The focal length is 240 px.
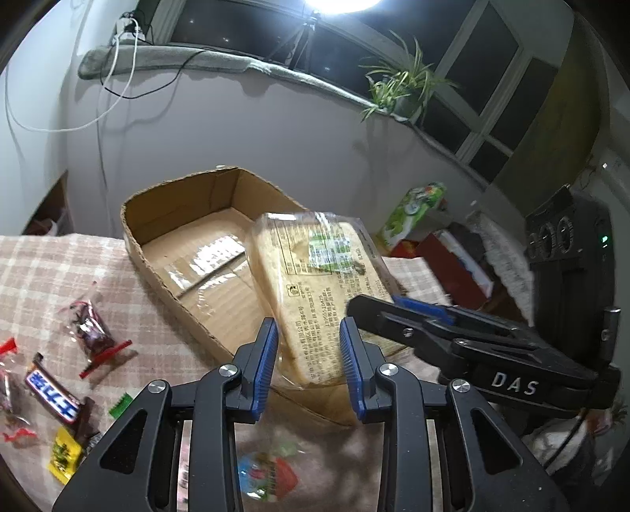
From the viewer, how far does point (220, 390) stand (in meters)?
0.06

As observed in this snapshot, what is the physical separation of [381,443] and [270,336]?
17.3 cm

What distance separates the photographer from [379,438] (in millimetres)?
174

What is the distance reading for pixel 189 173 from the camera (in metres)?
0.53

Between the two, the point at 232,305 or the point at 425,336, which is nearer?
the point at 425,336

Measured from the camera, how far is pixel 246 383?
0.07 meters

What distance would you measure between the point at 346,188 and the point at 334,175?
2.66 inches

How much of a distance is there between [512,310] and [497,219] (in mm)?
549

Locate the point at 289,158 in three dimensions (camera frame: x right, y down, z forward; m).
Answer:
(-0.057, -0.269, 0.593)

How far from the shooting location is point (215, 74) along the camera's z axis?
37.2 centimetres

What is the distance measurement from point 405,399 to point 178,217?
0.27 meters

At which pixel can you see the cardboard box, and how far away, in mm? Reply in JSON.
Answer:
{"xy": [173, 205], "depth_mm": 221}

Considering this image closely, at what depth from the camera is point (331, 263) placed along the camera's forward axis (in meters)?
0.14

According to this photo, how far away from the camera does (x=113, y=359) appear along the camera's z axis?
13.1cm

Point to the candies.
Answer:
(51, 394)

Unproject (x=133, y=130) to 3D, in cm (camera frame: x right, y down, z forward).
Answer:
(-41.4, -30.6, 38.9)

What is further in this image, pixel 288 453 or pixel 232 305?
pixel 232 305

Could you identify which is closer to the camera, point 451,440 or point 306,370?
point 451,440

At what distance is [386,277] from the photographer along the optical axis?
0.16 metres
